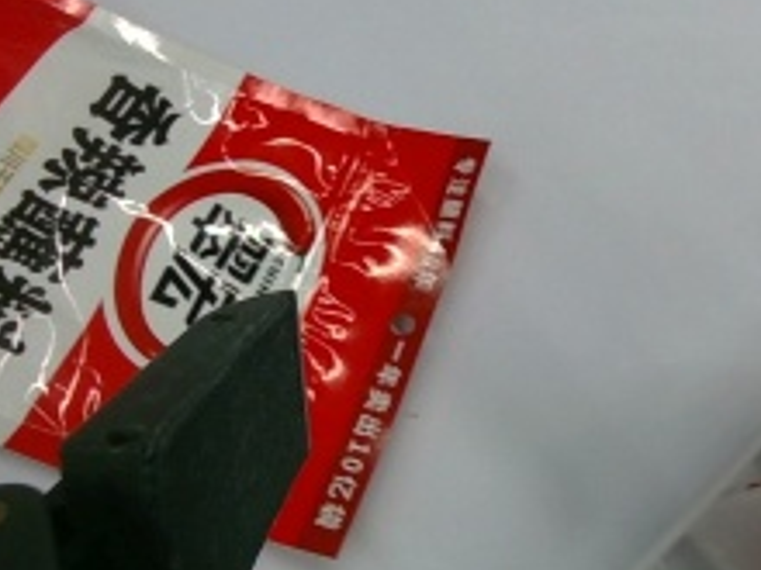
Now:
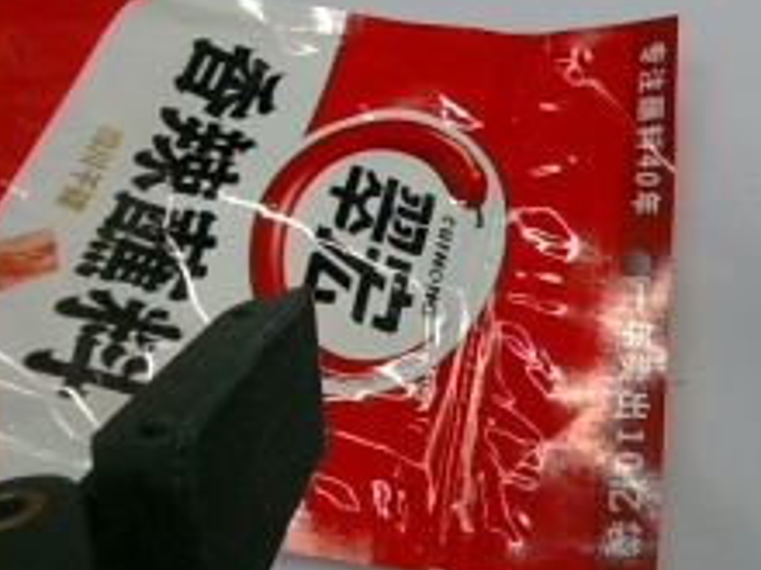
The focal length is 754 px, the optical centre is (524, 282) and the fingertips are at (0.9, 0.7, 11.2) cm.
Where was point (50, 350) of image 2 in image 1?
out of view
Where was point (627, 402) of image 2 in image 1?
[365, 423]
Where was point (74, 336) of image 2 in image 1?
out of view
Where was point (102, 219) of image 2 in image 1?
[7, 209]
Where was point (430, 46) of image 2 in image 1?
[302, 117]
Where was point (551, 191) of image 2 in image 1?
[360, 255]
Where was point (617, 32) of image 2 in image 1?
[445, 141]
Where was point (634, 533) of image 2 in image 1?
[339, 514]
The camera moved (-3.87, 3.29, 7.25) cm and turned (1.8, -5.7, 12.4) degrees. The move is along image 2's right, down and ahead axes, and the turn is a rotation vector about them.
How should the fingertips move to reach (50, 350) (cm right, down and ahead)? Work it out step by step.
Match in image 1: out of view, so can't triangulate
Depth ≈ 16.3 cm
Right of the camera ≈ -10.4 cm
Down from the camera ≈ 1.5 cm
Offset = (right, down, depth) − fingertips = (-10.4, 1.5, 16.3) − (0.9, 0.7, 11.2) = (-11.3, 0.8, 5.1) cm
Is that point where the fingertips would close? no
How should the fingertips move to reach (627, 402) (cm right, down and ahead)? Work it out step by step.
Match in image 1: (365, 423)
Lens distortion: small
With the camera's turn undone = (365, 423) rotated by (-1.8, 5.7, -12.4) degrees = (477, 468)
Disparity in x = 477 − 627 = -150 px
Pixels from centre = 477 − 524 = -47 px
Depth = (focal length × move right − pixels from centre × move ahead) ÷ disparity = (754 × (-3.87) − (-47) × 7.25) ÷ (-150) = (-2917.98 − (-340.75)) ÷ (-150) = -2577.23 ÷ (-150) = 17.2 cm
Right of the camera = (x − centre x) × depth ÷ focal length = (627 − 524) × 17.2 ÷ 754 = 2.3 cm
Down from the camera = (y − centre y) × depth ÷ focal length = (402 − 282) × 17.2 ÷ 754 = 2.7 cm
Offset = (right, down, depth) − fingertips = (2.3, 2.7, 17.2) − (0.9, 0.7, 11.2) = (1.4, 2.0, 6.0) cm
Is that point where the fingertips would close? no
